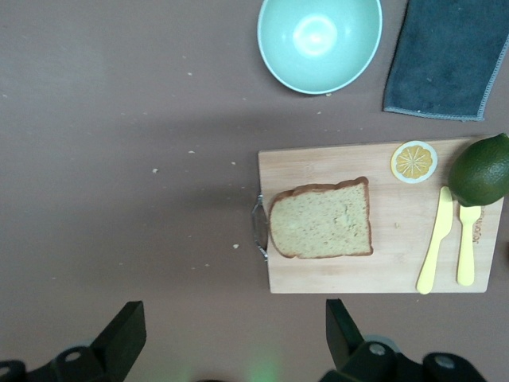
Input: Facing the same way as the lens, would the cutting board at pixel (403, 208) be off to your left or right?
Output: right
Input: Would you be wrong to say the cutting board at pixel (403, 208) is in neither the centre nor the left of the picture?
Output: no
